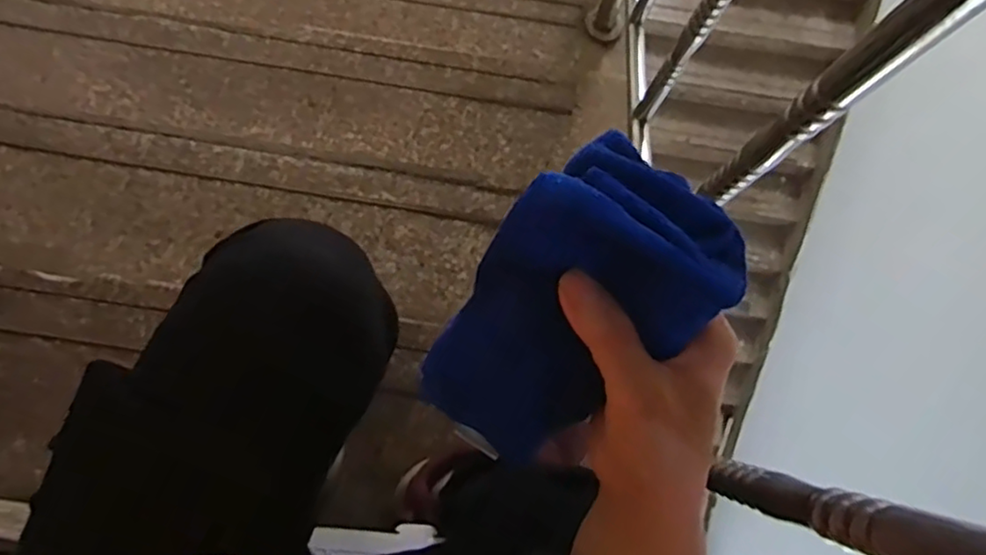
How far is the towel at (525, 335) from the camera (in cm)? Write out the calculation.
Endpoints: (425, 400), (685, 180)
True span ~ 15.4 cm
Apparent span = sqrt((685 - 425)**2 + (400 - 180)**2) = 341 px
Focal length ~ 660 px
Depth = focal length * true span / apparent span = 660 * 15.4 / 341 = 29.8 cm
